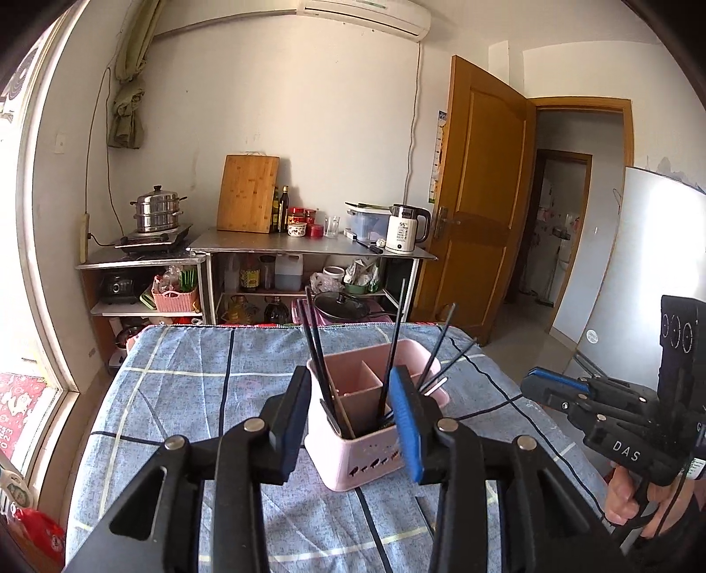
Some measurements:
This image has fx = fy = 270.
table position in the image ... (185, 396)
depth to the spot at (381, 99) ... 4.3 ft
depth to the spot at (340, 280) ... 5.3 ft
